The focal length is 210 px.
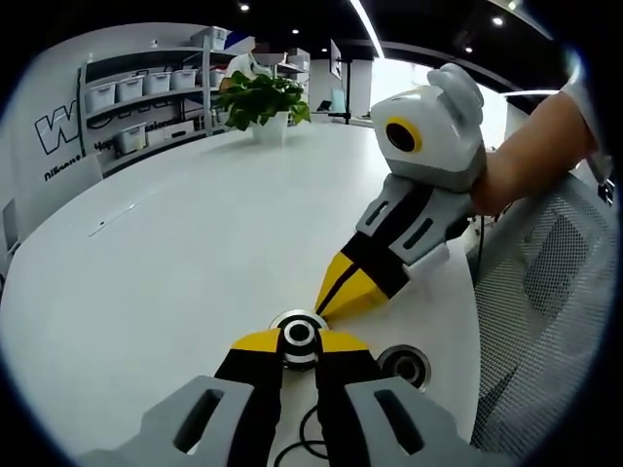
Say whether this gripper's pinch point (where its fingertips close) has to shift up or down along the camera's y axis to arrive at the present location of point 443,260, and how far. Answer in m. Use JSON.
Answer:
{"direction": "up", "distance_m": 0.044}

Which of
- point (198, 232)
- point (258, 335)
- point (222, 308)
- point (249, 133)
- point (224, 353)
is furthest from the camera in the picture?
point (249, 133)

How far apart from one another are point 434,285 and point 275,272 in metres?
0.164

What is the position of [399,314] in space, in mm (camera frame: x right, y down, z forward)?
(80, 67, 156)

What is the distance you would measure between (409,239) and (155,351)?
8.16 inches

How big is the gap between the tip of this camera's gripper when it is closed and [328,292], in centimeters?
3.5

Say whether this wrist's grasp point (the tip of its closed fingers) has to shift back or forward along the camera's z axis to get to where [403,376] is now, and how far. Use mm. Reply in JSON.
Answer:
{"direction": "back", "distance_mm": 20}

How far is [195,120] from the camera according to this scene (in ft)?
6.980

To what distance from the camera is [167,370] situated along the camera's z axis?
0.103 meters

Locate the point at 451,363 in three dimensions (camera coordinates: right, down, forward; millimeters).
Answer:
(116, 102, 111)

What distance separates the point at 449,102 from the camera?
3.23 inches

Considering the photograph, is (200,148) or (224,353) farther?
(200,148)

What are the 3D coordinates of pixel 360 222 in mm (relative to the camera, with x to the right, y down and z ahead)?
(44, -12, 162)

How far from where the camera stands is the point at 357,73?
4032 millimetres

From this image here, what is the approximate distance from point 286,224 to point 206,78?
97.94 inches

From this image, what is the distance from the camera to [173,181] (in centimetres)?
41.6

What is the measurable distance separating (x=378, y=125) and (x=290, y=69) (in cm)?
447.3

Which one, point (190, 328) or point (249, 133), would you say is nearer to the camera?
point (190, 328)

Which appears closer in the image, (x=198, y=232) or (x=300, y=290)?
(x=300, y=290)

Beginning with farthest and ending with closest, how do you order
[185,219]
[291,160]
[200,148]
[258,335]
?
[200,148] → [291,160] → [185,219] → [258,335]

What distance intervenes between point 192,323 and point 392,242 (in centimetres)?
16.9

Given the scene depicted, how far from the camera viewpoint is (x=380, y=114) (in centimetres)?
11.3

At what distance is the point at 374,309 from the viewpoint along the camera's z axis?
0.530 feet

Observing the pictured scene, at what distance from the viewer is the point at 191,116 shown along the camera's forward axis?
7.102 ft

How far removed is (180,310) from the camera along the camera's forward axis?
0.149m

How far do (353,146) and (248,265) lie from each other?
0.684 metres

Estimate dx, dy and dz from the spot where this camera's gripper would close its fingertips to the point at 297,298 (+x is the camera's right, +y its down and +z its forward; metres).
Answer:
(-0.011, -0.006, 0.055)
